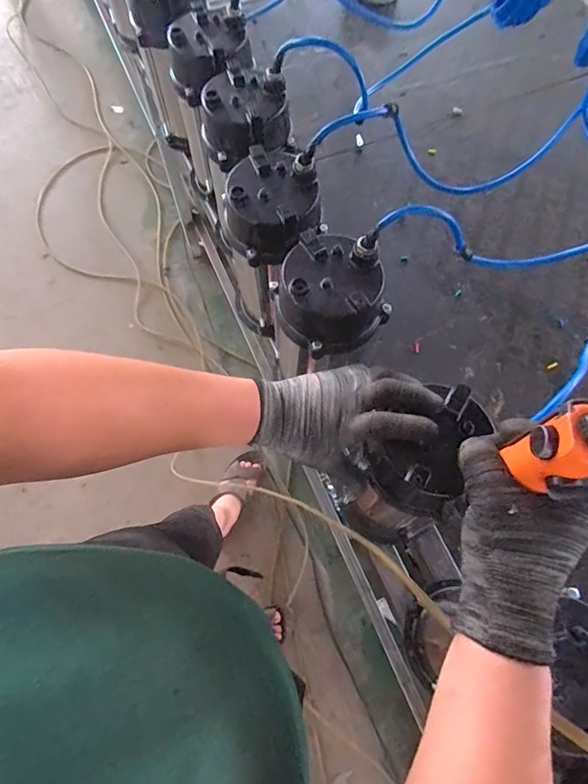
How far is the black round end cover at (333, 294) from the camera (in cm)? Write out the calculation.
Endpoints: (315, 230), (315, 358)
Physical size ≈ 14.3 cm
Size in the image = 358 - 230 = 128 px
Focal length ≈ 460 px
Depth = focal length · physical size / size in the image = 460 · 14.3 / 128 = 51.4 cm
